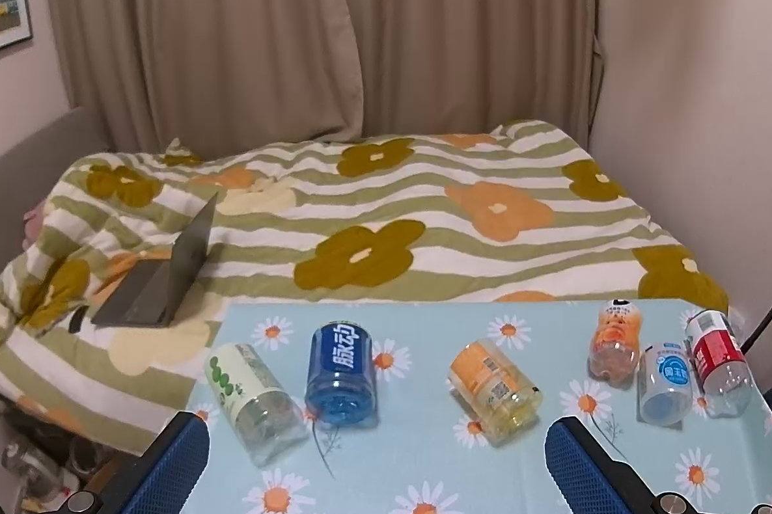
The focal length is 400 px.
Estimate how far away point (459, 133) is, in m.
1.566
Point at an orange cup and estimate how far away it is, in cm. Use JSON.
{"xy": [615, 342], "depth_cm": 36.7}
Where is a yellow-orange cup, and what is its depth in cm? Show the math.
Location: (496, 393)
Endpoints: (468, 406), (521, 371)
Span in pixels = √((521 - 468)² + (406 - 371)²) = 64 px
Physical span ≈ 5.9 cm
Depth = focal length · physical span / span in pixels = 400 · 5.9 / 64 = 36.9 cm
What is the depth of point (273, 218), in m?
1.055
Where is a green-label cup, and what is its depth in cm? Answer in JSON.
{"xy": [249, 392], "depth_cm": 34.7}
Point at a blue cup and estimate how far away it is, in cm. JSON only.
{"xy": [342, 373], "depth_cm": 36.0}
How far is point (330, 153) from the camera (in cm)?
135.6
